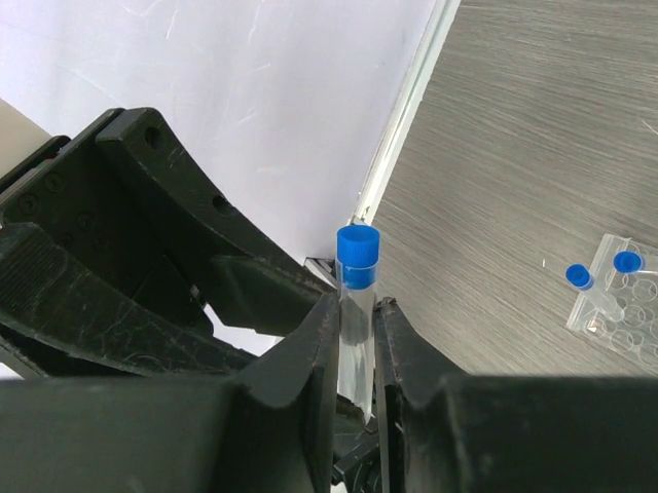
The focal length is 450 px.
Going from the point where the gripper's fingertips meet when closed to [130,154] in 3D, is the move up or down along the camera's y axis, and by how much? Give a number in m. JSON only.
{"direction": "up", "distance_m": 0.049}

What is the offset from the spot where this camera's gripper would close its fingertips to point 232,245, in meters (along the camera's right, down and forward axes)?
(-0.043, -0.020, 0.013)

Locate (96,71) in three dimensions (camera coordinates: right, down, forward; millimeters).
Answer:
(-211, -160, 422)

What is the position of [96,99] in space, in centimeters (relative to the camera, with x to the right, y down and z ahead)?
(-21.6, -13.8, 43.3)

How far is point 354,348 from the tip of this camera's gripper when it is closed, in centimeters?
1.5

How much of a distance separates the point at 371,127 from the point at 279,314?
46.2 centimetres

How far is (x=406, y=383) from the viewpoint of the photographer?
0.248 ft

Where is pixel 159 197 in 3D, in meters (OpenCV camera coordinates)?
(-0.056, -0.016, 0.155)

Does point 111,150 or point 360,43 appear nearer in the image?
point 111,150

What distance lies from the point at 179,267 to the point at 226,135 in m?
0.360

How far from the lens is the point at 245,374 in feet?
0.274

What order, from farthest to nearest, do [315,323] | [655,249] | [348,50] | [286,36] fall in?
[348,50], [286,36], [655,249], [315,323]

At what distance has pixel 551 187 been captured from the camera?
369 mm

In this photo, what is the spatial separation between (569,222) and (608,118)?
8.7 cm

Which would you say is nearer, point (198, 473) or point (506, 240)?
point (198, 473)

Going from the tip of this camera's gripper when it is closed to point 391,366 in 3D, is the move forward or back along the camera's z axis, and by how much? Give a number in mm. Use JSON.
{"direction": "back", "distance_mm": 62}

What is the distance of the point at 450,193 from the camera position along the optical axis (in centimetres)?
45.5

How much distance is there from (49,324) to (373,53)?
20.25 inches

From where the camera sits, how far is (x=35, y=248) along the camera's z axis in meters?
0.116

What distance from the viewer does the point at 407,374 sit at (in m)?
0.080

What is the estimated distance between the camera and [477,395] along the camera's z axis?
3.3 centimetres

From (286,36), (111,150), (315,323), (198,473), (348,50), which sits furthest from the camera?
(348,50)

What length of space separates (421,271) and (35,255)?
0.405 metres

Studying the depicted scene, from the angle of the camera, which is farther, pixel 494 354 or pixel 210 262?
pixel 494 354

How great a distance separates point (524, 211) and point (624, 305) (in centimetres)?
11.6

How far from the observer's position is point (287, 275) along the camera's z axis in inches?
6.53

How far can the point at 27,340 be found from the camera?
119 millimetres
